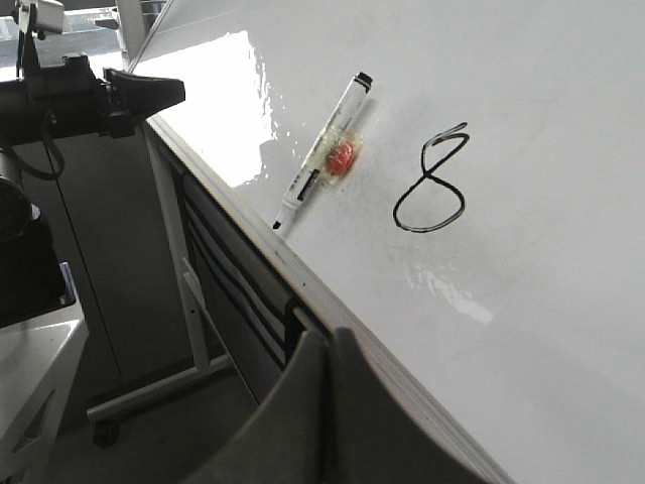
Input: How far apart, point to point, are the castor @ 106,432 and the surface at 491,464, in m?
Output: Around 1.336 metres
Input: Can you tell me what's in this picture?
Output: A white tabletop, seen at a tilt, holds an uncapped marker, a small red item in clear wrapping and a dark cord-like loop shaped like a figure eight, with a dark robotic-looking device off to the left.
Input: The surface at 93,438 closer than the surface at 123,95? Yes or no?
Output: No
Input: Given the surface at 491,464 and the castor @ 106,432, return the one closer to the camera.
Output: The surface at 491,464
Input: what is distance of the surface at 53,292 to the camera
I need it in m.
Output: Around 0.505 metres
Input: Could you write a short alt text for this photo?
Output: Tilted view of a white table with a marker, a small wrapped red item and a thin dark loop on it.
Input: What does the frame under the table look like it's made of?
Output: The frame under the table looks like it's made of metal.
